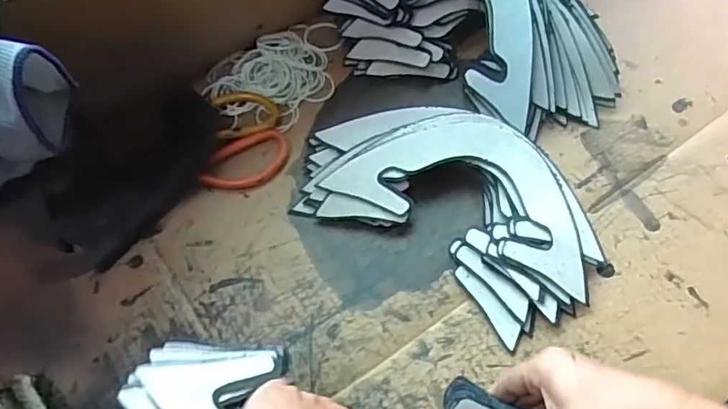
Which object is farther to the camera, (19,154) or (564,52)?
(564,52)

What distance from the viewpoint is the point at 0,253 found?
1.774 feet

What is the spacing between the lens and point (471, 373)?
0.448 metres

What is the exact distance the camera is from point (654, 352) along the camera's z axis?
1.438 feet

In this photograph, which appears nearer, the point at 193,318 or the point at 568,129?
the point at 193,318

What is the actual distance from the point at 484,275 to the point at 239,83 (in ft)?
1.063

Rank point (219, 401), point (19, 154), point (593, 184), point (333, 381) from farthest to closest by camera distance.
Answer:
point (593, 184) → point (333, 381) → point (19, 154) → point (219, 401)

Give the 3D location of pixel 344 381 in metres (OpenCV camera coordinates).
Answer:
(-0.014, 0.147, 0.460)

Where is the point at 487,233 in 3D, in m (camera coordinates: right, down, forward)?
(0.113, 0.026, 0.486)

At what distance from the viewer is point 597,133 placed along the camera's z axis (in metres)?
0.544

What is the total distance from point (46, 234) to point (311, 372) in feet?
0.908

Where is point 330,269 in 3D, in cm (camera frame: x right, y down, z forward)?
(-2.7, 5.9, 50.5)

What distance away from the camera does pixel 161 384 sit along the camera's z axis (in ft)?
1.210

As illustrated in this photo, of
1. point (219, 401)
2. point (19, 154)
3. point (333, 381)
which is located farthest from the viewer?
point (333, 381)

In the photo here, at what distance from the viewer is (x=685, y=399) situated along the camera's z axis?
28.8 centimetres

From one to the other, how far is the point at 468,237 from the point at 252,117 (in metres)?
0.257

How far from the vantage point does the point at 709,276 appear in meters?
0.454

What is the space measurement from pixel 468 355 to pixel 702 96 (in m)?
0.378

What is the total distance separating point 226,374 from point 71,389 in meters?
0.189

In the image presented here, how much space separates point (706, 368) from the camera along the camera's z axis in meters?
0.424

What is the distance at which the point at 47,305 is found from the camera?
0.518m

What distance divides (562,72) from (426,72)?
141mm
